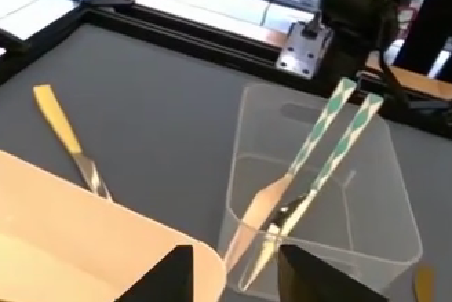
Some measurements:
Query: Which is closer to the manipulator's fingertips, the silver blade at (86,164) or the white tray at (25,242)?
Result: the white tray
